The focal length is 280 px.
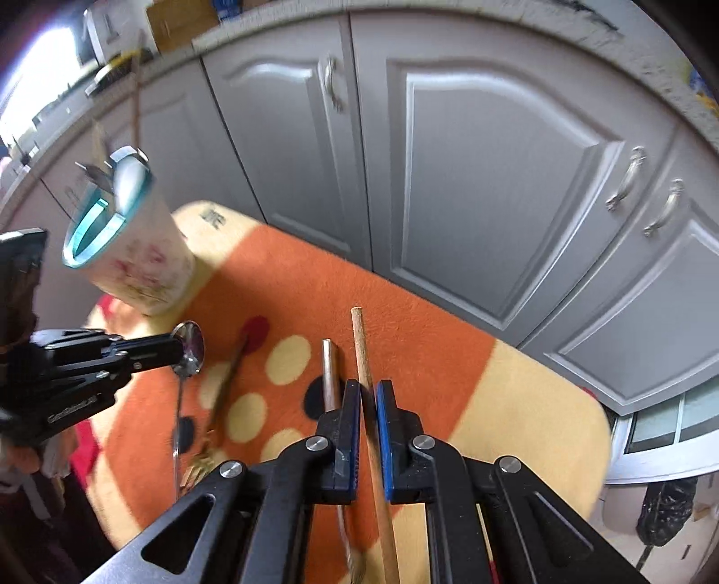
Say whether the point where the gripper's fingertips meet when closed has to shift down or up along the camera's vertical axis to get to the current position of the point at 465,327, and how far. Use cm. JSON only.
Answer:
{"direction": "up", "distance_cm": 3.0}

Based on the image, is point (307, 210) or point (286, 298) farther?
point (307, 210)

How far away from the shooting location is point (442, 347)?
0.662 feet

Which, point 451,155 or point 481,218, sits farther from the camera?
point 481,218

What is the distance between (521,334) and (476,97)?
0.525 metres

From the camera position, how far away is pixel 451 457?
0.065m

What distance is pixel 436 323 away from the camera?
21.1cm

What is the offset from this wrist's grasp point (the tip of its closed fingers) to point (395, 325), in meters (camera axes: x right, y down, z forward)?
(0.025, -0.031, 0.084)

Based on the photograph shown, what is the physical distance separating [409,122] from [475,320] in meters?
0.488

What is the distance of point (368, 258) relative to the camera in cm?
74.6

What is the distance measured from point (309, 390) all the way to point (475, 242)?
41.6 cm

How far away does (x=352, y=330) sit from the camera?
215 millimetres

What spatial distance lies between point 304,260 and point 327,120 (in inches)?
13.81

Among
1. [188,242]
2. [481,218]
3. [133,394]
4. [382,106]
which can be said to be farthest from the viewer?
[481,218]

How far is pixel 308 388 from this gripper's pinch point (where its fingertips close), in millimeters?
80

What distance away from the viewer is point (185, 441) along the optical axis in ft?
0.593

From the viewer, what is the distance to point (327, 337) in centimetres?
21.4

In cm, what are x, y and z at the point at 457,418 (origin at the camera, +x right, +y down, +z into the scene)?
(6.6, 7.0, 17.7)

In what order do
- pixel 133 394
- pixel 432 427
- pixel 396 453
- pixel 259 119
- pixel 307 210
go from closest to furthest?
pixel 396 453
pixel 432 427
pixel 133 394
pixel 259 119
pixel 307 210

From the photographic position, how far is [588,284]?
35.6 centimetres

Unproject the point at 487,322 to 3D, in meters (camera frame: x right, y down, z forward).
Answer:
(0.310, 0.009, 0.636)

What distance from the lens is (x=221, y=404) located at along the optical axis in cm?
19.4

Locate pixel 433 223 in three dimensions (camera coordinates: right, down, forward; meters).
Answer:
(0.138, -0.182, 0.499)

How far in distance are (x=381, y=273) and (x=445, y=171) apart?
16.28 inches

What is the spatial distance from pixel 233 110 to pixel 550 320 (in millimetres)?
897

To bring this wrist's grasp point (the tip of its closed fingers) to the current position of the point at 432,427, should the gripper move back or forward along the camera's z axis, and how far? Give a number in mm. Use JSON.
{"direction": "forward", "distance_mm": 47}

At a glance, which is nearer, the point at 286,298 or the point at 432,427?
the point at 432,427
